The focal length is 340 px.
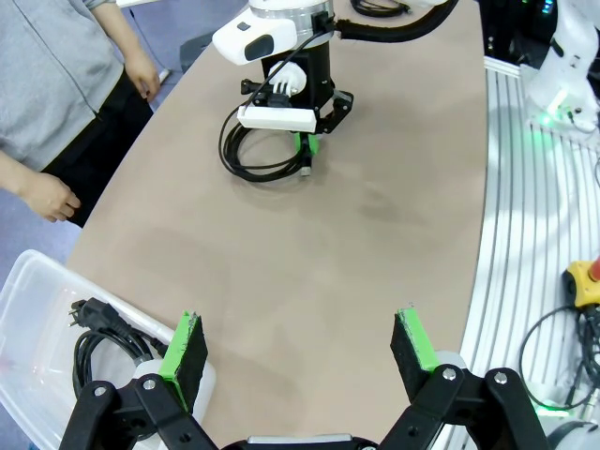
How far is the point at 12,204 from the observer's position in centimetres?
186.6

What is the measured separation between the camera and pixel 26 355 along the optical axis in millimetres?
375

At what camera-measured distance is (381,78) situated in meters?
0.560

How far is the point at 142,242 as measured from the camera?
475 mm

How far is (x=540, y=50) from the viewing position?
58.44 inches

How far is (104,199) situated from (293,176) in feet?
1.101

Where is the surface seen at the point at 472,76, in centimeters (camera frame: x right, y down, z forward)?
(33.2, -29.6, 54.4)

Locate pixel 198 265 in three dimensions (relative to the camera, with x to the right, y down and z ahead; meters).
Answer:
(-0.138, 0.047, 0.447)

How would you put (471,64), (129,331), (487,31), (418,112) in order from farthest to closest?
(487,31) > (471,64) > (418,112) > (129,331)

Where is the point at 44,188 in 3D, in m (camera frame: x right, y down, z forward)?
(-0.497, -0.082, 0.526)

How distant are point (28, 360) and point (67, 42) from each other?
0.603 m

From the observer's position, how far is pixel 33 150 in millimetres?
534

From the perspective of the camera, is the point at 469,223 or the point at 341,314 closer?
the point at 341,314

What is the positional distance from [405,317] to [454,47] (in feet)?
2.246

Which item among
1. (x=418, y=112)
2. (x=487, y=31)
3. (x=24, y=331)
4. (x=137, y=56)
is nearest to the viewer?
(x=24, y=331)

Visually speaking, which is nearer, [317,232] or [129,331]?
[129,331]

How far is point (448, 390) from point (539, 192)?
0.689 meters

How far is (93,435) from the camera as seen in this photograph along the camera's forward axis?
0.217 ft

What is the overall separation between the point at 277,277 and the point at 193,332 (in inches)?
11.92

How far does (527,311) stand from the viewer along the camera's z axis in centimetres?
49.2

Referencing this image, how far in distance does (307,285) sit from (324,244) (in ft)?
0.194

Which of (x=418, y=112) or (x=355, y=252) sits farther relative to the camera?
(x=418, y=112)

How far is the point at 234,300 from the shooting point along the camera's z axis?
16.51 inches
